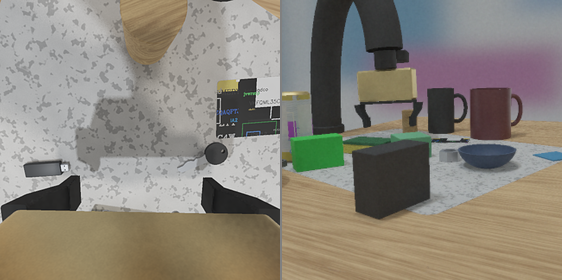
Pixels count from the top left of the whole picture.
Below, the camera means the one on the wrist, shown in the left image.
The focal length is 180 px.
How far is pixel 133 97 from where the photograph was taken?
16.7cm

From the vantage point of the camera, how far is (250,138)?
0.585 feet

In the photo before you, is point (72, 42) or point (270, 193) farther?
point (270, 193)

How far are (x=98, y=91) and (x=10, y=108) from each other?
0.08 meters

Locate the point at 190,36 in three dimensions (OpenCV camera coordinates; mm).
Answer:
(43, -90, 157)

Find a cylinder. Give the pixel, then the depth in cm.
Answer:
(151, 27), 9.9 cm

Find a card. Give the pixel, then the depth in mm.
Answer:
(248, 107), 171 mm

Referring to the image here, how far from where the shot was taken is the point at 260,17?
6.13 inches

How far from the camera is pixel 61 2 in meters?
0.15

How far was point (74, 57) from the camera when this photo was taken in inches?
6.25

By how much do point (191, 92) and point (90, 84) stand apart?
0.09m

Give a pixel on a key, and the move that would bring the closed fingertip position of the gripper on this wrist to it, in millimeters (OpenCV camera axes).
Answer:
(208, 156), offset (66, -23, 33)

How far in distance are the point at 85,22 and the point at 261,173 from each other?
0.22 m

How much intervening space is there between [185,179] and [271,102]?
0.11 metres

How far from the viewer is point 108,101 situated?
168 millimetres

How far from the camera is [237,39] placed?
15.9 centimetres

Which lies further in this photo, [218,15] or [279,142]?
[279,142]

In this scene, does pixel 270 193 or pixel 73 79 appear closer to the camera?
pixel 73 79

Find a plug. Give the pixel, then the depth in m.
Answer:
(45, 168), 0.174 m

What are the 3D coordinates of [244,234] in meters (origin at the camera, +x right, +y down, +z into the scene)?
(0.040, 0.036, 0.070)

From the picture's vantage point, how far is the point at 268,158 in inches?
7.22
